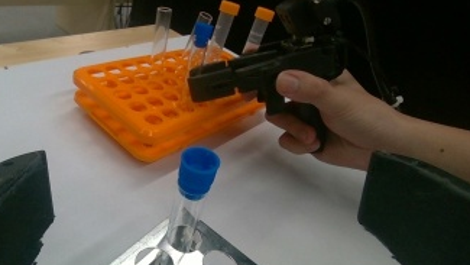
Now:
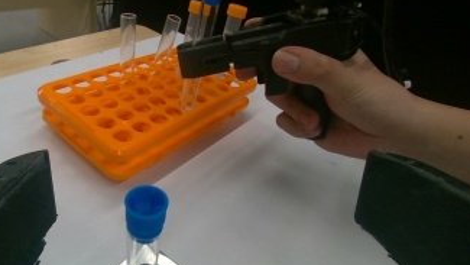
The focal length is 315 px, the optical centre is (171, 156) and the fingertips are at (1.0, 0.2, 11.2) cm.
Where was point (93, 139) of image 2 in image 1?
[125, 120]
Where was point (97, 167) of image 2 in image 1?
[125, 148]
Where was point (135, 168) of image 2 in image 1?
[161, 152]
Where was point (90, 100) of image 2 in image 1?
[122, 86]
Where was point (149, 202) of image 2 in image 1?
[201, 161]
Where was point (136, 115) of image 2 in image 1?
[165, 102]
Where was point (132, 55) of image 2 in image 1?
[163, 49]
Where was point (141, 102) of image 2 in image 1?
[169, 91]
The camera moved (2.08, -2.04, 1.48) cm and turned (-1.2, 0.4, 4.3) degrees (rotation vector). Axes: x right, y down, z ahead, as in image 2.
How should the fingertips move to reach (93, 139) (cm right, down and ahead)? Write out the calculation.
In image 1: (125, 120)
Lens distortion: small
With the camera's turn undone = (125, 120) rotated by (1.2, -0.4, -4.3) degrees = (120, 117)
Shift in x = 120 - 93 = 27 px
Pixels from centre = 120 - 171 = -51 px
Depth = (focal length * move right - pixels from centre * move ahead) / shift = (315 * 2.08 - (-51) * 1.48) / 27 = (655.2 - (-75.48)) / 27 = 730.68 / 27 = 27.1 cm
Right of the camera = (x - centre x) * depth / focal length = (93 - 171) * 27.1 / 315 = -6.7 cm
Down from the camera = (y - centre y) * depth / focal length = (139 - 156) * 27.1 / 315 = -1.5 cm
From the fingertips = (right, down, depth) - fingertips = (-6.7, -1.5, 27.1) - (1.0, 0.2, 11.2) = (-7.7, -1.7, 15.9) cm
Between the fingers? no
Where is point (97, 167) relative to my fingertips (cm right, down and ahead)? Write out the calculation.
In image 1: (125, 148)
Lens distortion: small
With the camera's turn undone = (125, 148) rotated by (1.2, -0.4, -4.3) degrees = (122, 145)
Shift in x = 122 - 97 = 25 px
Pixels from centre = 122 - 171 = -49 px
Depth = (focal length * move right - pixels from centre * move ahead) / shift = (315 * 2.08 - (-49) * 1.48) / 25 = (655.2 - (-72.52)) / 25 = 727.72 / 25 = 29.1 cm
Right of the camera = (x - centre x) * depth / focal length = (97 - 171) * 29.1 / 315 = -6.8 cm
Down from the camera = (y - centre y) * depth / focal length = (167 - 156) * 29.1 / 315 = 1.0 cm
From the fingertips = (right, down, depth) - fingertips = (-6.8, 1.0, 29.1) - (1.0, 0.2, 11.2) = (-7.8, 0.8, 17.9) cm
Between the fingers? no
